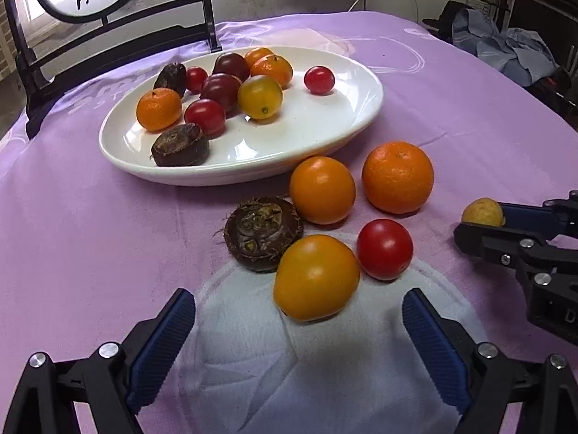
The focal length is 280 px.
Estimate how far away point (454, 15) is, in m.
0.792
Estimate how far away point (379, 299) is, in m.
0.138
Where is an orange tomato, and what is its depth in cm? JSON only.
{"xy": [323, 189], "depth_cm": 14.8}
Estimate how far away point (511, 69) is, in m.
0.664
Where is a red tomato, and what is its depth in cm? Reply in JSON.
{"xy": [385, 248], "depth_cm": 13.1}
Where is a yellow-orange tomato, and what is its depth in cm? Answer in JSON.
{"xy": [316, 276], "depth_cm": 11.4}
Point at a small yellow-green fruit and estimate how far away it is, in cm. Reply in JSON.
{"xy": [482, 212], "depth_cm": 13.3}
